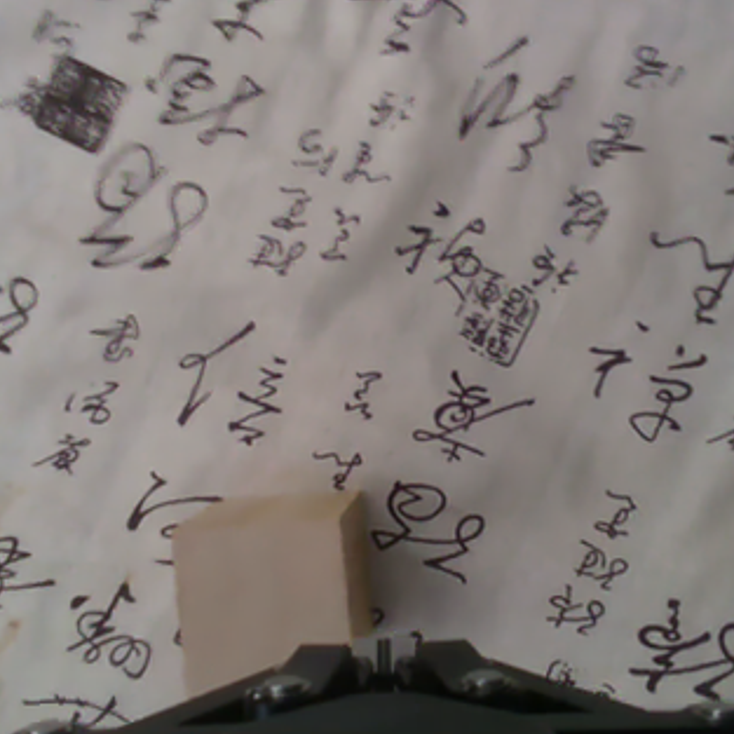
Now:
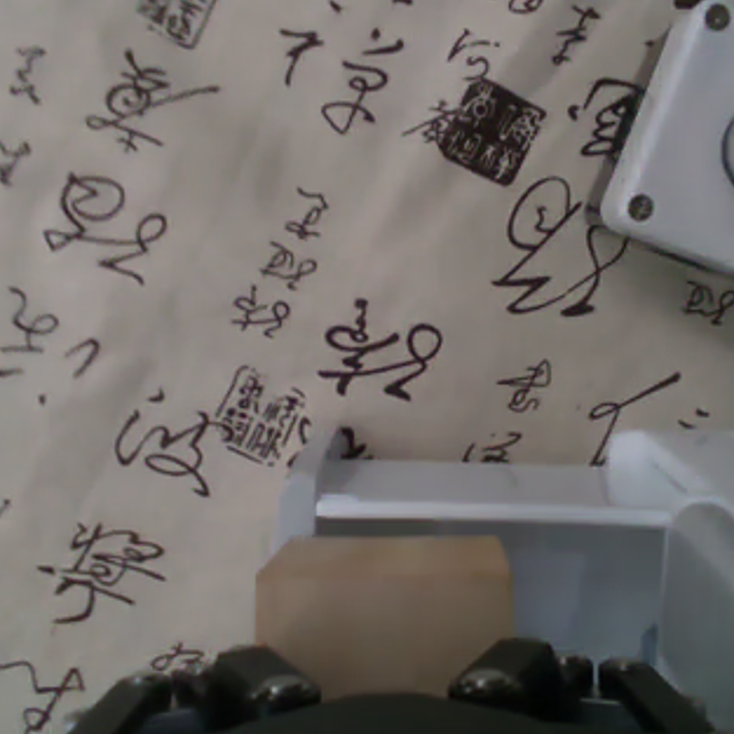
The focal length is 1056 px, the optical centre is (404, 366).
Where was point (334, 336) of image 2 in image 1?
[646, 635]
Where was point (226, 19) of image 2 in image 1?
[540, 340]
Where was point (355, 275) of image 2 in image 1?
[664, 574]
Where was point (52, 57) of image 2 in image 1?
[388, 378]
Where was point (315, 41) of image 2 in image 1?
[623, 357]
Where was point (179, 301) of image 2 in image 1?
[495, 596]
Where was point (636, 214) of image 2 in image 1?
out of view
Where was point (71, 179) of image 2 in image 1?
[397, 486]
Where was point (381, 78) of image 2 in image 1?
[686, 390]
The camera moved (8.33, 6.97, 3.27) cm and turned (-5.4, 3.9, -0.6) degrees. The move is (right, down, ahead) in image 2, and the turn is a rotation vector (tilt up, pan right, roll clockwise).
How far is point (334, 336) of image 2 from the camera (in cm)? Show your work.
Match in image 1: (646, 635)
Lens distortion: small
With the camera's turn undone = (646, 635) rotated by (5.4, -3.9, 0.6) degrees = (565, 530)
Parallax in x = 565 - 334 = 231 px
Pixels from centre = 565 - 404 = 161 px
Depth = (focal length * move right - pixels from centre * move ahead) / parallax = (1056 * 8.33 - 161 * 3.27) / 231 = (8796.48 - 526.47) / 231 = 8270.01 / 231 = 35.8 cm
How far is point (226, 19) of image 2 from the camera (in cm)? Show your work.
Match in image 1: (540, 340)
Lens distortion: small
With the camera's turn undone = (540, 340) rotated by (5.4, -3.9, 0.6) degrees = (469, 241)
Parallax in x = 469 - 226 = 243 px
Pixels from centre = 469 - 404 = 65 px
Depth = (focal length * move right - pixels from centre * move ahead) / parallax = (1056 * 8.33 - 65 * 3.27) / 243 = (8796.48 - 212.55) / 243 = 8583.93 / 243 = 35.3 cm
